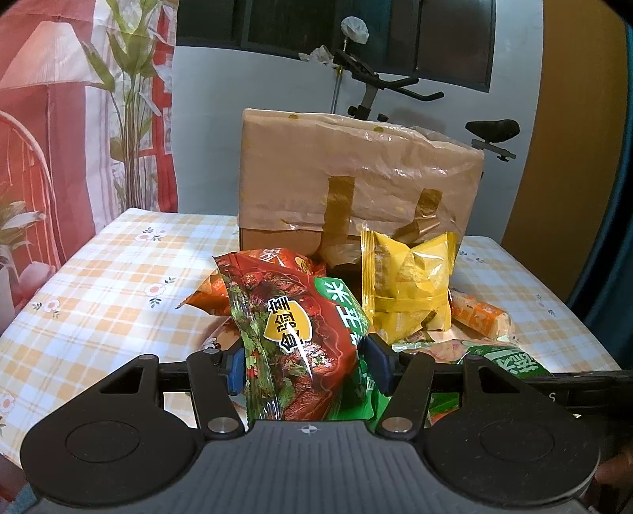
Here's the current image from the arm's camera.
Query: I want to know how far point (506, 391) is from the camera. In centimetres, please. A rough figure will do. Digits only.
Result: 7
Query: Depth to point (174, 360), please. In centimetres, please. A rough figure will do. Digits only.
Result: 27
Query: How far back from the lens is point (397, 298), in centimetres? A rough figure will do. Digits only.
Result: 29
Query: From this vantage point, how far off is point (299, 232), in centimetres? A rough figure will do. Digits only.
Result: 34
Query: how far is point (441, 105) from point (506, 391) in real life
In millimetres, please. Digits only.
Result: 1580
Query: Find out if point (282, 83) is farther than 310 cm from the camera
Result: No.
